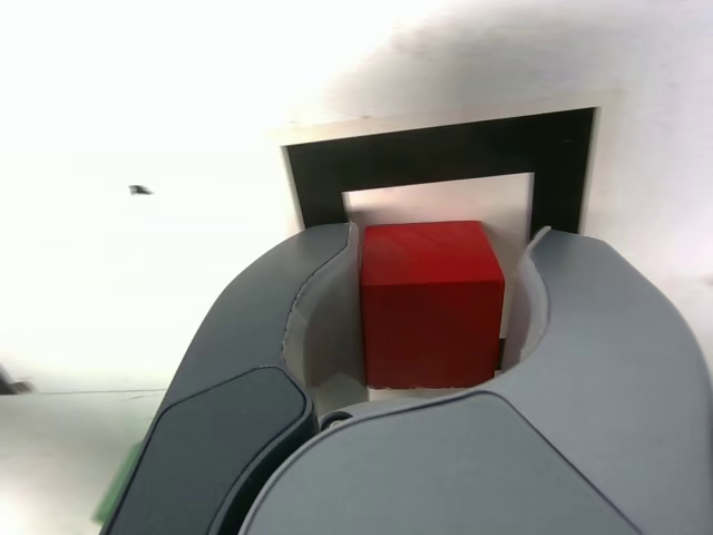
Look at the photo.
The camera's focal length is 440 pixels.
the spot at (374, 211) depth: 153 millimeters.
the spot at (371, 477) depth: 54 millimeters.
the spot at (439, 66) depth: 127 millimeters.
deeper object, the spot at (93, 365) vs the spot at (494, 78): The spot at (93, 365).
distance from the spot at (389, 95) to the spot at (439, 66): 17 millimeters.
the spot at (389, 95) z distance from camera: 132 millimeters.
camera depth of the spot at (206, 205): 157 millimeters.
